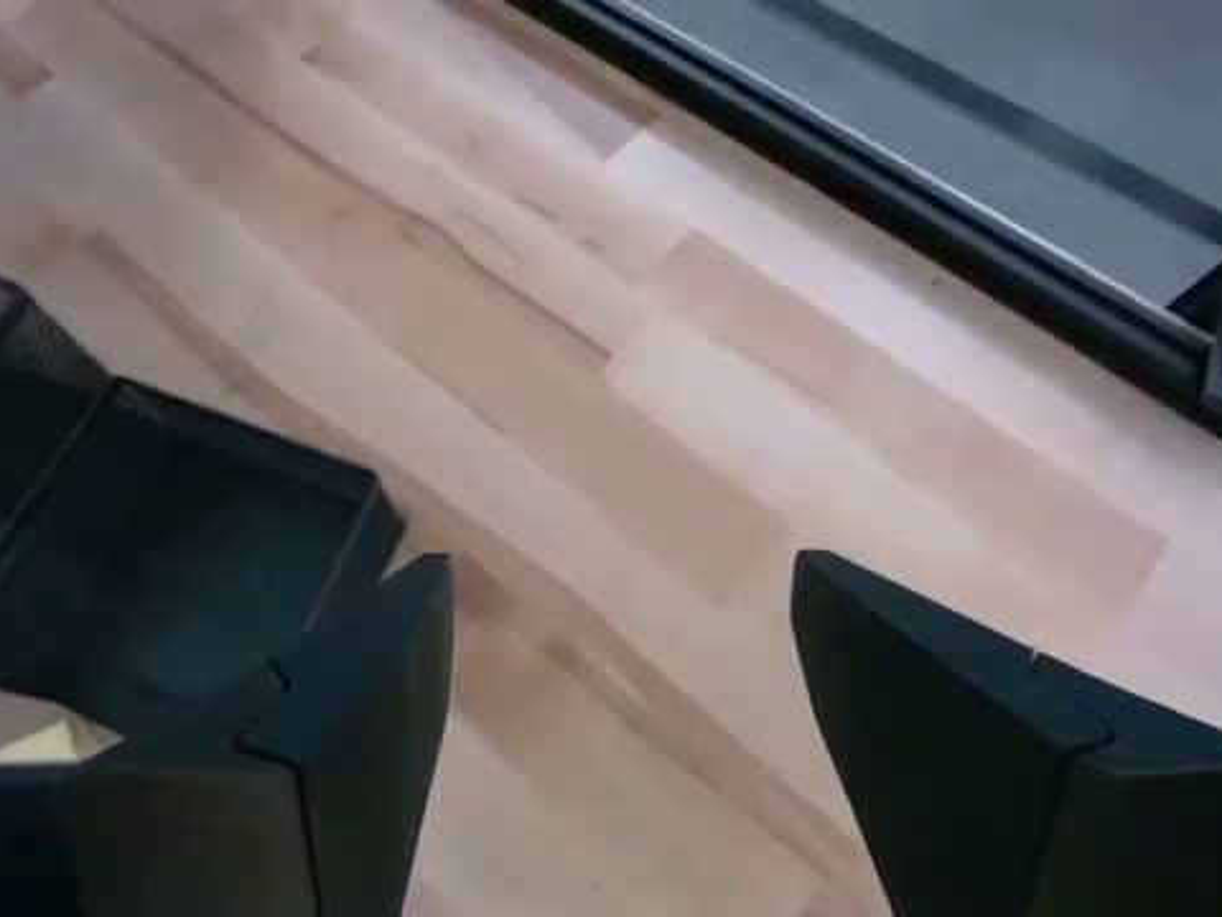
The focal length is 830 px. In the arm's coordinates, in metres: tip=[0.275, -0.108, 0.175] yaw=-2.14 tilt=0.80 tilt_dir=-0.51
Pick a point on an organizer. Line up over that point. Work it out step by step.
Organizer: pixel (85, 551)
Where the gripper would land: (627, 746)
Gap right in the image ≈ -0.190 m
Gap up in the image ≈ 0.063 m
Image right, in the arm's axes = (cos(yaw), sin(yaw)) = (cos(-2.14), sin(-2.14)) = (-0.539, -0.842)
Image up, in the arm's axes = (-sin(yaw), cos(yaw)) = (0.842, -0.539)
Move = gap right × image right + gap up × image up = -0.190 × (-0.539, -0.842) + 0.063 × (0.842, -0.539) = (0.155, 0.126) m
Goal = tip + move = (0.275, -0.108) + (0.155, 0.126) = (0.430, 0.018) m
Distance to move = √(0.155² + 0.126²) = 0.200 m
Already lined up (within 0.02 m)? 0.200 ≥ 0.02, so no
